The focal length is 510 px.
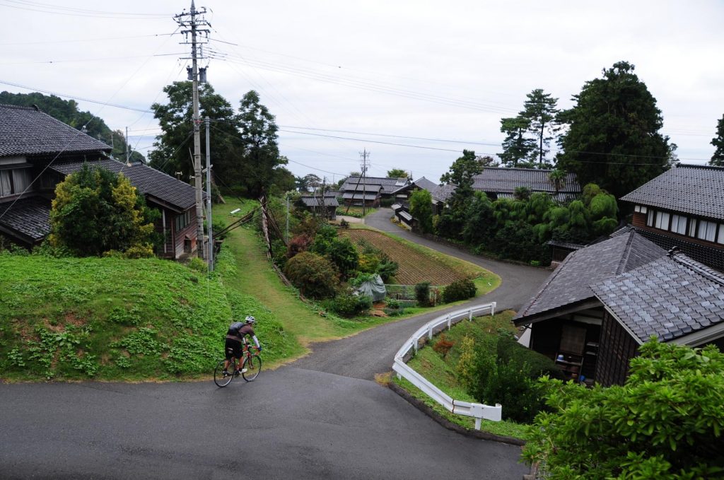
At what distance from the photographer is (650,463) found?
14.3 feet

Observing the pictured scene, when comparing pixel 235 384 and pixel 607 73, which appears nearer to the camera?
pixel 235 384

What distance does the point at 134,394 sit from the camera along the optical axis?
428 inches

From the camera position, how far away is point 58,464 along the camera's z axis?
27.2 ft

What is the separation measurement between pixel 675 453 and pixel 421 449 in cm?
577

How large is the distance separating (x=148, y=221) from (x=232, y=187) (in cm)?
3069

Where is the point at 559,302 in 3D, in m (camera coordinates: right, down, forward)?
(6.22, 1.96, 15.91)

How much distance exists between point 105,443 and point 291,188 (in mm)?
45066

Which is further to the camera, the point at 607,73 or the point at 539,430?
the point at 607,73

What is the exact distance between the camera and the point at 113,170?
26.2m

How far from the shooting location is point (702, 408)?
14.2 feet

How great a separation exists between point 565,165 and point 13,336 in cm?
4270

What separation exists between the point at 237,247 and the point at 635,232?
21637mm

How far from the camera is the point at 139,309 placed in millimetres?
13195

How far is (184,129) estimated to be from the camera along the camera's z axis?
43.2m

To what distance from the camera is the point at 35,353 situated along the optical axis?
1143cm

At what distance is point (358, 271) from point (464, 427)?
19.6 metres

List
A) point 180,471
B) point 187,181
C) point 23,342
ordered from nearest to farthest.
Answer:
point 180,471, point 23,342, point 187,181

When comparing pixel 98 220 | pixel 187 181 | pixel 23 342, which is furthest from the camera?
pixel 187 181

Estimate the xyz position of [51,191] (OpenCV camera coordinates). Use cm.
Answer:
(-1436, -226, 2338)

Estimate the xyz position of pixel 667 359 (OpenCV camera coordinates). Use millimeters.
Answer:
(3410, 1336, 5652)

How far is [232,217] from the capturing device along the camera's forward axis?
132ft

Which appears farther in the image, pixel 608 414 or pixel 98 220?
pixel 98 220
